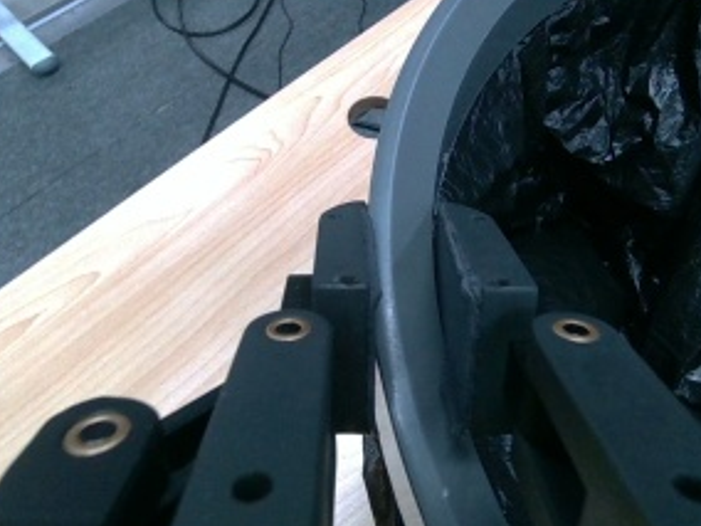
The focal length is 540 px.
(1) what is distance of the point at (625, 198) to the camera
Solution: 179 mm
(2) What's the depth to the point at (549, 171)?
Solution: 184 mm
(3) distance from camera to the point at (277, 23)?
Solution: 1476 mm
